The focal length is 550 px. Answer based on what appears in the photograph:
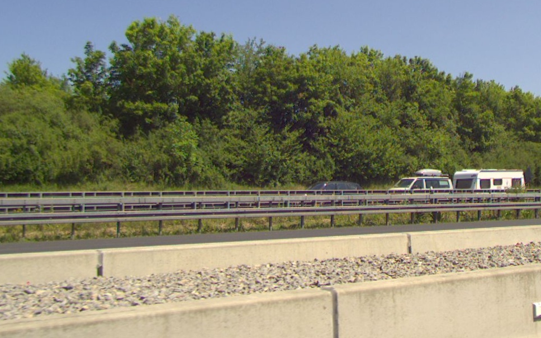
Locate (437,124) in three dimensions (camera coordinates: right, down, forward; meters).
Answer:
(17.34, -4.38, 55.58)

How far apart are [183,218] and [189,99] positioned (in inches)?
1038

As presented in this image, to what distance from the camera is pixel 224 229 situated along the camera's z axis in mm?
17579

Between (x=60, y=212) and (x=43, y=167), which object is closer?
(x=60, y=212)

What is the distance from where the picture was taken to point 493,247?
247 inches

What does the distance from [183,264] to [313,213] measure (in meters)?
18.1

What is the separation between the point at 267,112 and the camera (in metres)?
47.2

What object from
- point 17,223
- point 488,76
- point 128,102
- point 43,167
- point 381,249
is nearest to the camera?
point 381,249

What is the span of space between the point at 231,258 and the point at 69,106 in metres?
41.4

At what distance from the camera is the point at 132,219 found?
65.5ft

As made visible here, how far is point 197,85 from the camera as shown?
4572 cm

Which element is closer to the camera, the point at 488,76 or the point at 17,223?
the point at 17,223

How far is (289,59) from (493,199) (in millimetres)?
25584

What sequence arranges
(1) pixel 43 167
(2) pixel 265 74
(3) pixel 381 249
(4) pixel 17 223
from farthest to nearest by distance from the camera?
(2) pixel 265 74 → (1) pixel 43 167 → (4) pixel 17 223 → (3) pixel 381 249

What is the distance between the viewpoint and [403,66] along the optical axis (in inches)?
2159

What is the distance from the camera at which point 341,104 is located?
48.3 meters

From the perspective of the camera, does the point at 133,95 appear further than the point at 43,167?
Yes

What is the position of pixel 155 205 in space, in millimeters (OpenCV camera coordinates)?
(-3654, 1148, 18138)

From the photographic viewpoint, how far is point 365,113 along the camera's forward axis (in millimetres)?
50627

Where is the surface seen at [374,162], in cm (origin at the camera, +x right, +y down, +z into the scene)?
(927, -58, 4829)

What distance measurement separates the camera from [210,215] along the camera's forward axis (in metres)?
21.4

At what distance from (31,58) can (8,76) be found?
10.6 ft

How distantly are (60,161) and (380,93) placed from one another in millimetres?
29021
